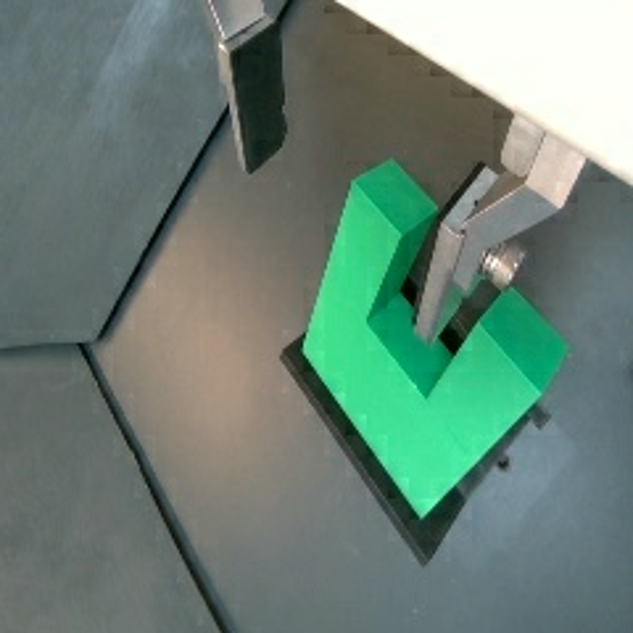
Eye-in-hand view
Q1. The point at (193, 323) or the point at (354, 552): which one is farther away from the camera?
A: the point at (193, 323) B: the point at (354, 552)
A1. A: the point at (193, 323)

Q2. The point at (193, 323) and the point at (447, 175): distance?
A: 44.1 centimetres B: 20.5 centimetres
A2. B: 20.5 centimetres

Q3. is the point at (135, 370) further away than 56 centimetres from cam
A: No B: Yes
A3. A: No

